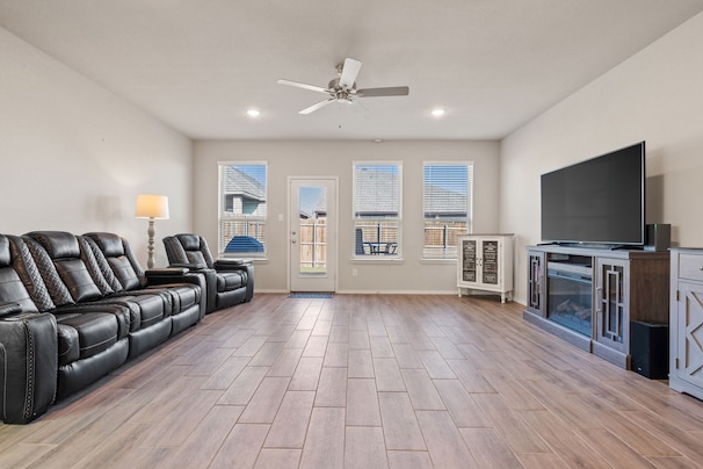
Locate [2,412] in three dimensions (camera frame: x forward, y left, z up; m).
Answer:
(1.88, 1.87, -0.96)

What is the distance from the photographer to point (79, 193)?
12.3ft

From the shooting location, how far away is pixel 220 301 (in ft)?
15.5

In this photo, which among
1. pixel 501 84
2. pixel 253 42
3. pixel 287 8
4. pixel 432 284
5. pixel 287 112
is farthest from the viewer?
pixel 432 284

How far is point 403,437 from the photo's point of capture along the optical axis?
179 cm

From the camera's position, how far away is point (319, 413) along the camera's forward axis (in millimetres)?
2028

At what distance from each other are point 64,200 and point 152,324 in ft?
5.61

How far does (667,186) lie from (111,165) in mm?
5659

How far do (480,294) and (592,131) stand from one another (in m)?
3.14

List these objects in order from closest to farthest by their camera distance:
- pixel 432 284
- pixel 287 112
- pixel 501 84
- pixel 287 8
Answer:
pixel 287 8, pixel 501 84, pixel 287 112, pixel 432 284

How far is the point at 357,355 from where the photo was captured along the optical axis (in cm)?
301

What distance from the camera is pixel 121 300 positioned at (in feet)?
9.46

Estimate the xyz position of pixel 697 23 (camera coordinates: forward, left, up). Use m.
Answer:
(2.71, -2.60, 1.58)

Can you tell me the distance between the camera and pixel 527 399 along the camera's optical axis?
2231 mm

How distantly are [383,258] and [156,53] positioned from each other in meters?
4.41

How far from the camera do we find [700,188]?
2.71 m

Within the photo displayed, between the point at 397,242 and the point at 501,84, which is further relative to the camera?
the point at 397,242

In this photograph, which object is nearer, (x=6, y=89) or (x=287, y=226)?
(x=6, y=89)

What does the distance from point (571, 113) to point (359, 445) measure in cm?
436

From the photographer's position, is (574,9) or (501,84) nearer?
(574,9)

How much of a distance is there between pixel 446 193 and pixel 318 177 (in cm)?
230

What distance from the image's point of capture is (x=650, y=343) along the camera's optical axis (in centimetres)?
261

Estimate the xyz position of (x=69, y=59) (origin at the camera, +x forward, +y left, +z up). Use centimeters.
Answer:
(341, 273, 168)
